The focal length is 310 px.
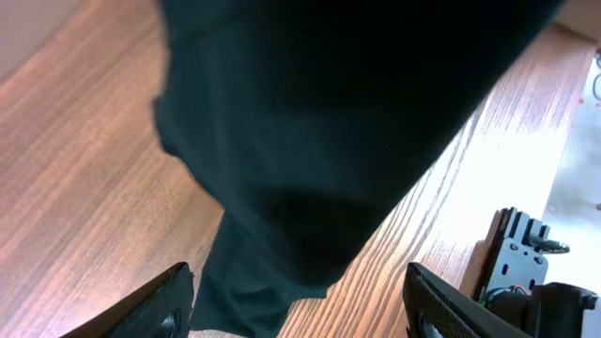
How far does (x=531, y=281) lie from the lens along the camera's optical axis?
410 millimetres

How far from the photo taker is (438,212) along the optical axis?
1.470 feet

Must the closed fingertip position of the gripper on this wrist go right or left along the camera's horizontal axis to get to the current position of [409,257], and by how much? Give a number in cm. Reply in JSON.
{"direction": "right", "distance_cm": 15.4}

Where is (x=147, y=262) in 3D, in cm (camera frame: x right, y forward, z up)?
(-20.0, 39.5, -12.1)

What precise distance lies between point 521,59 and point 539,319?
44.4cm

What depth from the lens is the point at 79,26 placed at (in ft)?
1.556

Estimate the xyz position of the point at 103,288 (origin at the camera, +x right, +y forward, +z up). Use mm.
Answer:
(-251, 382, -151)

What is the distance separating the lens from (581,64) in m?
0.543

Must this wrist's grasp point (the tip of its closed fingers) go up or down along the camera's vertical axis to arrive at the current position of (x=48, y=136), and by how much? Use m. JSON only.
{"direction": "up", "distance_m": 0.080}

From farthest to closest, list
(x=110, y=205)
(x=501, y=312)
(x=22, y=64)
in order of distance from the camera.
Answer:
(x=22, y=64) > (x=110, y=205) > (x=501, y=312)

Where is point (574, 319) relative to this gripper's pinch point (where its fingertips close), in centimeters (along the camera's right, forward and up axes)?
(24.4, 17.4, -10.0)

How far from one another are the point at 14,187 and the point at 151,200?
181 millimetres

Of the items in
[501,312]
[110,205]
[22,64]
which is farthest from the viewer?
[22,64]

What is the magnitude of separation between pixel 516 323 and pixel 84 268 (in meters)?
0.523

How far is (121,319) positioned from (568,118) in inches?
26.61

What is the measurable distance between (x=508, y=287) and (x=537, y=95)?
1.101 ft

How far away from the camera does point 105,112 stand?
443 mm

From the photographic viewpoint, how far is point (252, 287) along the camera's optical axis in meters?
0.387

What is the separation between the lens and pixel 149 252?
39.8 centimetres

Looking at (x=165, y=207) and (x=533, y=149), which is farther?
(x=533, y=149)

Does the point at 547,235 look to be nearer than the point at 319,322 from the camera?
No

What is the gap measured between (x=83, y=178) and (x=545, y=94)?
743mm

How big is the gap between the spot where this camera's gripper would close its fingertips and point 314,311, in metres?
0.339

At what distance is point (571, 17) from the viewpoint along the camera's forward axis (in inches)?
21.51

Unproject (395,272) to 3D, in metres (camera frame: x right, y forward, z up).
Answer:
(0.131, 0.420, -0.143)

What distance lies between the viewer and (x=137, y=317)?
65 millimetres

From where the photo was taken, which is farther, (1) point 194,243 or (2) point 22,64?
(2) point 22,64
